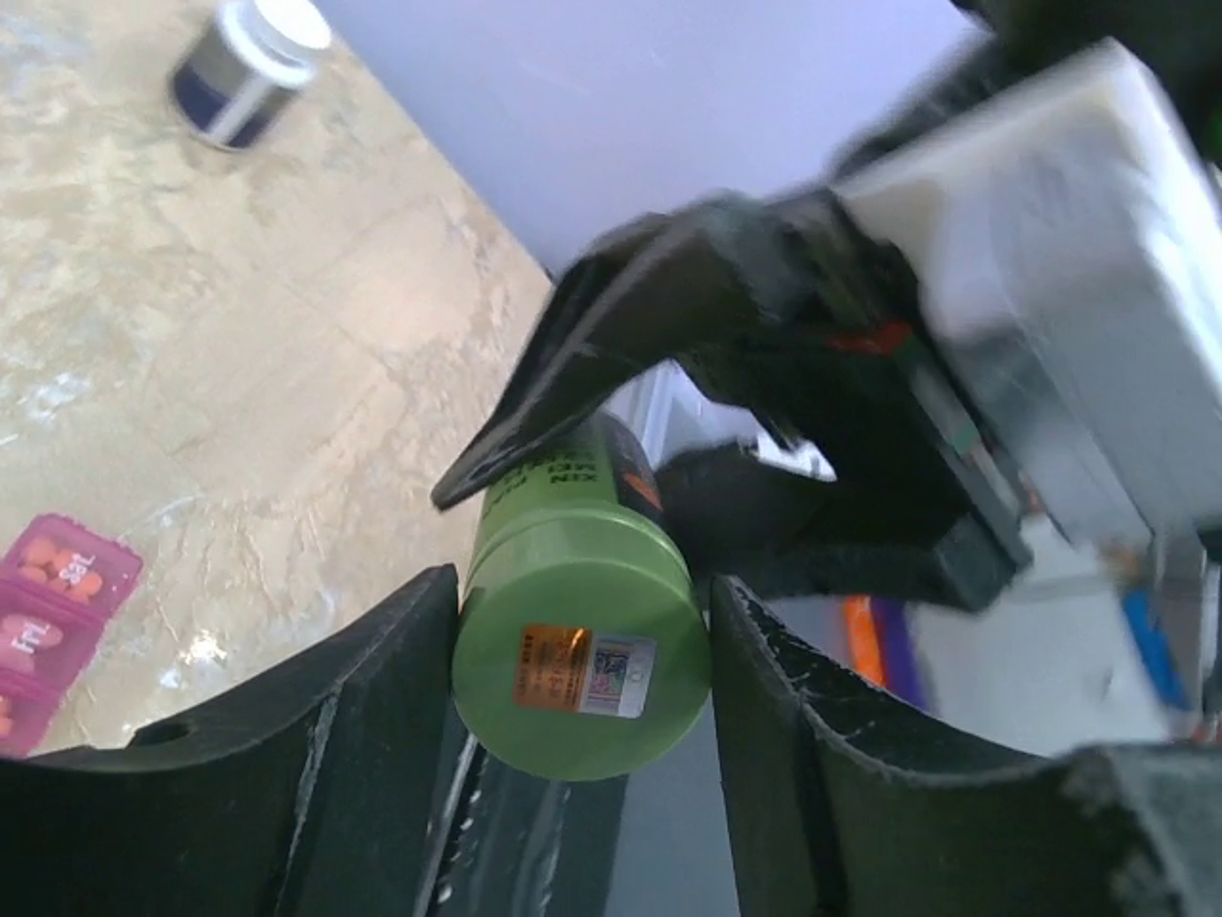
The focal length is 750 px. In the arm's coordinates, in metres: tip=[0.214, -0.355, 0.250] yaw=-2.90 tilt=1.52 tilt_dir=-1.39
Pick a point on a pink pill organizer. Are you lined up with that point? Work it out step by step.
Pink pill organizer: at (65, 577)
Going straight down, the gripper lands at: (582, 587)
Gap right in the image ≈ -0.049 m
Gap up in the image ≈ 0.059 m
Image right, in the arm's axes = (cos(yaw), sin(yaw)) = (cos(-2.90), sin(-2.90)) = (-0.971, -0.239)
Image up, in the arm's axes = (-sin(yaw), cos(yaw)) = (0.239, -0.971)
Move = gap right × image right + gap up × image up = -0.049 × (-0.971, -0.239) + 0.059 × (0.239, -0.971) = (0.062, -0.046) m
Goal = tip + move = (0.214, -0.355) + (0.062, -0.046) = (0.276, -0.401) m
Length of the move = √(0.062² + (-0.046)²) = 0.077 m
Lined up (within 0.02 m)? 0.077 ≥ 0.02, so no
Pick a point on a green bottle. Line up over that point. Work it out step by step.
Green bottle: at (583, 639)
Going straight down, the gripper lands at: (582, 587)
Gap right in the image ≈ -0.003 m
Gap up in the image ≈ -0.014 m
Image right, in the arm's axes = (cos(yaw), sin(yaw)) = (cos(-2.90), sin(-2.90)) = (-0.971, -0.239)
Image up, in the arm's axes = (-sin(yaw), cos(yaw)) = (0.239, -0.971)
Move = gap right × image right + gap up × image up = -0.003 × (-0.971, -0.239) + (-0.014) × (0.239, -0.971) = (0.000, 0.014) m
Goal = tip + move = (0.214, -0.355) + (0.000, 0.014) = (0.214, -0.341) m
Length of the move = √(0.000² + 0.014²) = 0.014 m
Lined up to begin with (within 0.02 m)? 0.014 < 0.02, so yes
